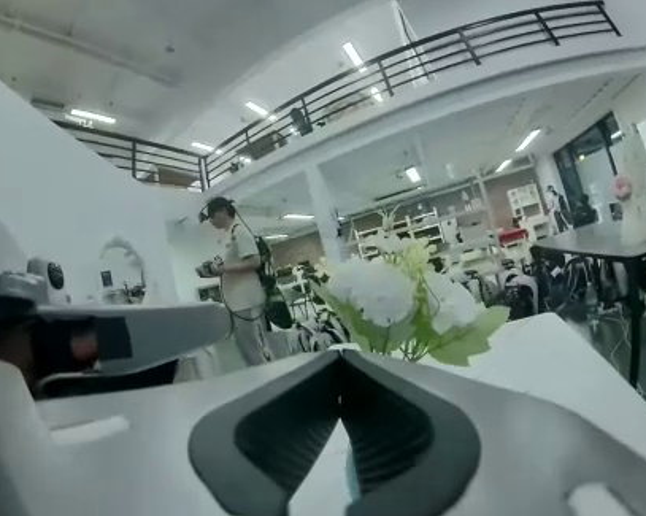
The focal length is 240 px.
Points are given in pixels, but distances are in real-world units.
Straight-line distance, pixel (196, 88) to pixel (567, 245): 5.68 m.
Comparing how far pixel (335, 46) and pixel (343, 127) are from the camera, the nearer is pixel (343, 127).
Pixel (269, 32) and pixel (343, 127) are 2.25 m apart.
